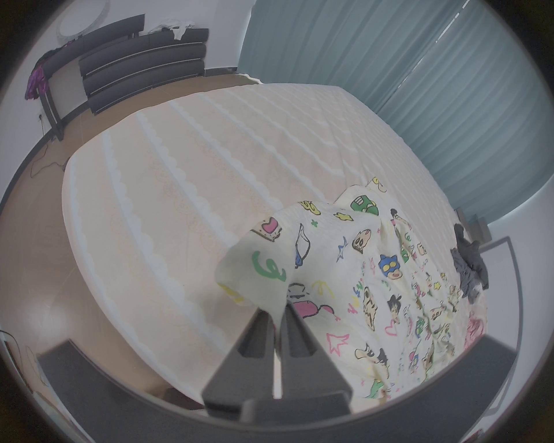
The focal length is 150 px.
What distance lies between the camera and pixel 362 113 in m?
0.629

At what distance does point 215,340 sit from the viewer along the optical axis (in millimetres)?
116

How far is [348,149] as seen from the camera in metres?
0.340

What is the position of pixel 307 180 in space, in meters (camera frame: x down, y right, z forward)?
(-0.068, 0.051, 0.240)

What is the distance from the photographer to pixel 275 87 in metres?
0.407

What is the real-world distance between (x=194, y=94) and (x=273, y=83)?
0.318m

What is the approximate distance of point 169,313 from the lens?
112 mm

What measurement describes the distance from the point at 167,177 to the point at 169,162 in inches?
1.14

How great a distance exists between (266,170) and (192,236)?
5.59 inches

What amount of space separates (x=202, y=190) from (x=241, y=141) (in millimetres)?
118

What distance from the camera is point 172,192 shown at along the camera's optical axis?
160 mm

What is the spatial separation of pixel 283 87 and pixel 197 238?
23.38 inches

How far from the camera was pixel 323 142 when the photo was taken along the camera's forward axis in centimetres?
31.2

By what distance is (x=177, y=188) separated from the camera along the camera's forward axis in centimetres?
16.5

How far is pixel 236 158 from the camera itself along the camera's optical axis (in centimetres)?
21.3

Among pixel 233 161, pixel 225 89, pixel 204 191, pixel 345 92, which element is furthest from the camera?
pixel 345 92

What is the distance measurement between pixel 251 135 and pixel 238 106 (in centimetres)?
12.2

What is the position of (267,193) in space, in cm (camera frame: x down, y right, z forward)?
(-3.9, -1.3, 20.4)

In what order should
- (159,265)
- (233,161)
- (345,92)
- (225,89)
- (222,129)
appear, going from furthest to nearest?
(345,92) > (225,89) > (222,129) > (233,161) > (159,265)

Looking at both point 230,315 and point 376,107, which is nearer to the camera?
point 230,315

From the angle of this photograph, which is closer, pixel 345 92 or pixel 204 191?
pixel 204 191

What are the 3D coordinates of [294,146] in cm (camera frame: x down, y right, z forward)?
(-14.8, 3.4, 27.3)

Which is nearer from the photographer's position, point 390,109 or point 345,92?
point 345,92
